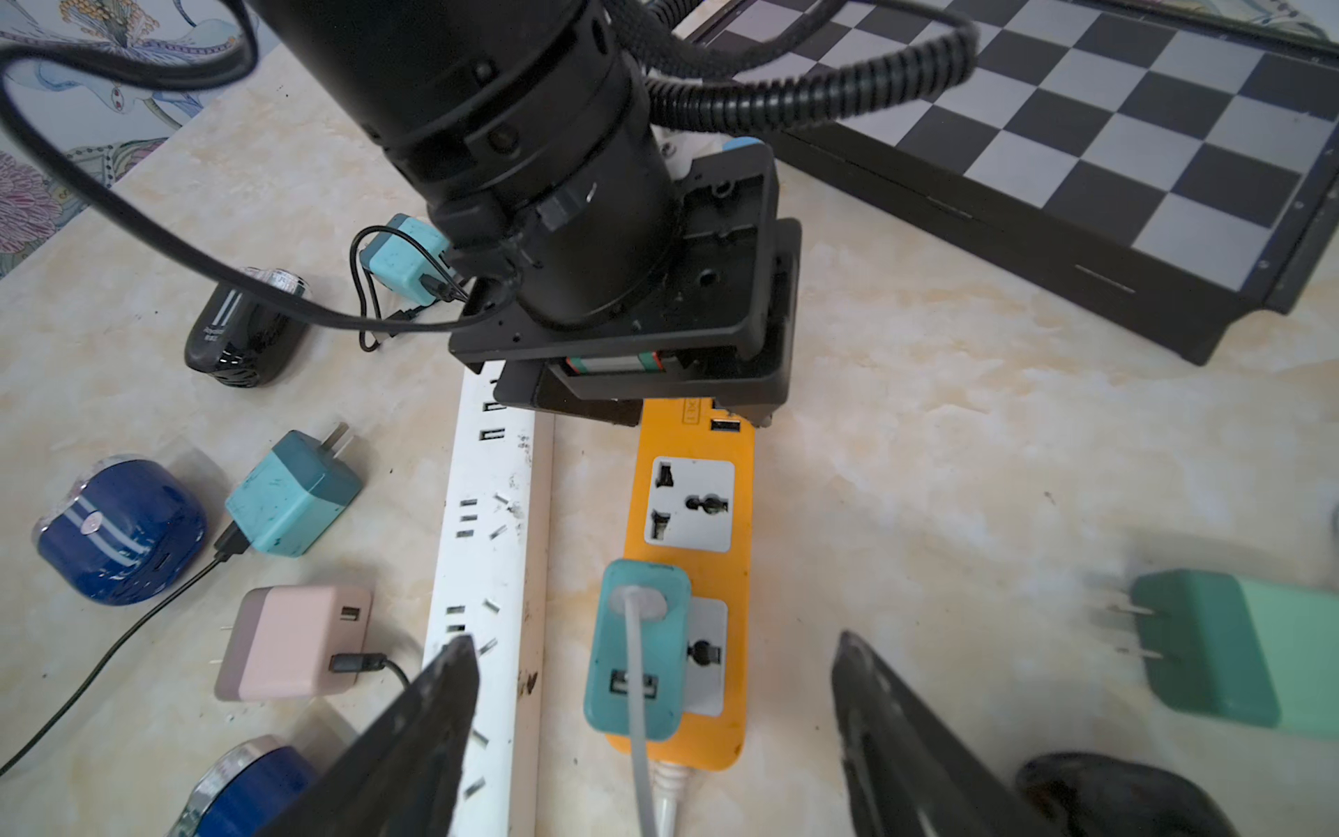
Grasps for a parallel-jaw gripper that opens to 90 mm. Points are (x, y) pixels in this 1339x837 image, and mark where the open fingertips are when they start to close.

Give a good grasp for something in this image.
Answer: [[236, 555], [376, 439]]

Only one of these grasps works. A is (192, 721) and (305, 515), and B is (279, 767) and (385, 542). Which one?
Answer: B

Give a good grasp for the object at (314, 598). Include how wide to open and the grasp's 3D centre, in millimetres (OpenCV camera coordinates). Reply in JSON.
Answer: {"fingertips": [[317, 727], [356, 565]], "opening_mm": 61, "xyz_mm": [-143, 101, 211]}

